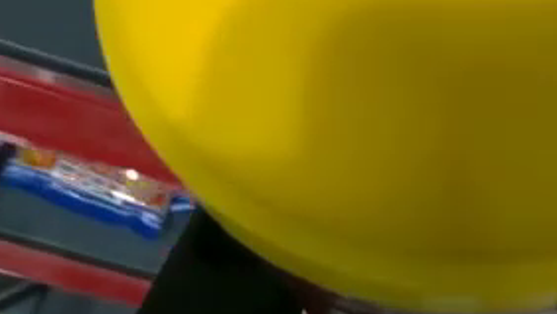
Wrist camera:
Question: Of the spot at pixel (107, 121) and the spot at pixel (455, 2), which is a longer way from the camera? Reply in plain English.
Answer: Between the spot at pixel (107, 121) and the spot at pixel (455, 2), the object deeper in the scene is the spot at pixel (107, 121).

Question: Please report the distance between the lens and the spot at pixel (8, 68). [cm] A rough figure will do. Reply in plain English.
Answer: The photo places the spot at pixel (8, 68) at a depth of 31 cm.

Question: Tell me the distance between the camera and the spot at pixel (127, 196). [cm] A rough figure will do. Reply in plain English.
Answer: Measured from the camera, the spot at pixel (127, 196) is 70 cm away.

